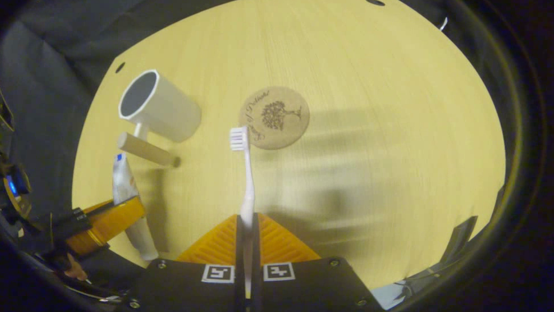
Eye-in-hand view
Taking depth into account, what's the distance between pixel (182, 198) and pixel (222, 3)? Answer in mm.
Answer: Around 661 mm.
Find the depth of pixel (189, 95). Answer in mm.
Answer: That's 265 mm.
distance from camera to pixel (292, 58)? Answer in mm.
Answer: The camera is 248 mm from pixel (292, 58).
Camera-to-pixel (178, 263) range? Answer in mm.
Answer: About 66 mm.
